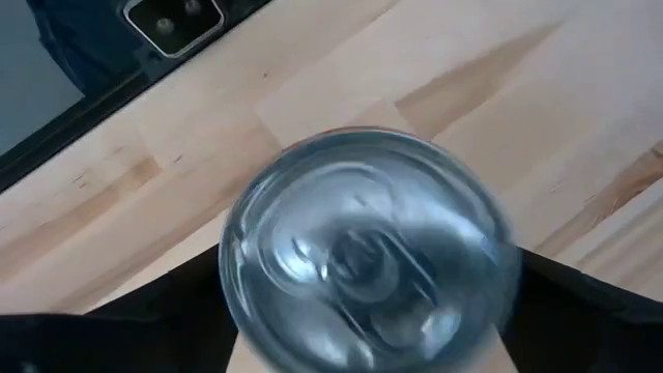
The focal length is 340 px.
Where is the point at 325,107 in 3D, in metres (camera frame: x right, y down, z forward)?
(-0.007, -0.049, 0.207)

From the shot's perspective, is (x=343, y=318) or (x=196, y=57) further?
(x=196, y=57)

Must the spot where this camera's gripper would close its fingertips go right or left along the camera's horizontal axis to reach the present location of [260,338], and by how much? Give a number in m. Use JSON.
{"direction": "left", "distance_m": 0.027}

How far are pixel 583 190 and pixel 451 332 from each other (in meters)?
0.172

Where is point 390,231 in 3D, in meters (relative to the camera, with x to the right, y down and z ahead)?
(0.011, 0.010, 0.071)

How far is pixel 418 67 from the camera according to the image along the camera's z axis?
206 millimetres

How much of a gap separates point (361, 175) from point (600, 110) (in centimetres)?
20.0

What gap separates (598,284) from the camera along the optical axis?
0.232 feet

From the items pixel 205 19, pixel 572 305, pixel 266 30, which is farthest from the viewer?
pixel 266 30

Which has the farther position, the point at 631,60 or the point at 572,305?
the point at 631,60

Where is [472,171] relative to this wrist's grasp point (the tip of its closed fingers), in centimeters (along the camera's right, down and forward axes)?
(6.9, -2.7, 8.7)

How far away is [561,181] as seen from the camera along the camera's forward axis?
193 millimetres

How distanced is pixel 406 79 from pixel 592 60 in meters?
0.112

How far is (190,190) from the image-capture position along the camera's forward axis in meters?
0.205

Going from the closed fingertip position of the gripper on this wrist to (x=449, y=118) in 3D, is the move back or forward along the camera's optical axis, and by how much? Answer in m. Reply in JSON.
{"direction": "forward", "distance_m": 0.092}

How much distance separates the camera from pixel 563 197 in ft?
0.628

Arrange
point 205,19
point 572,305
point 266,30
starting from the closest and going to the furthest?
point 572,305 < point 205,19 < point 266,30

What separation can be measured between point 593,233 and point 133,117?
0.285 meters

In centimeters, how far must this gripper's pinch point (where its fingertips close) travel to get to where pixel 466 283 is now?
4.2

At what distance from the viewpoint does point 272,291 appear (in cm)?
7.1

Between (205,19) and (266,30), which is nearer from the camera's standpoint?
(205,19)

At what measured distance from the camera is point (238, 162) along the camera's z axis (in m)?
0.206

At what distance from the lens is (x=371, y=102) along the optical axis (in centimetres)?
20.5

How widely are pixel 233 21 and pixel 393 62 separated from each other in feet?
0.343

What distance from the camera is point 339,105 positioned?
0.206 meters

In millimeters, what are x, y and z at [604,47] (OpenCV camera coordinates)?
(162, -84, 201)

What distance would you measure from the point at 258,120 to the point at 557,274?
0.578 feet
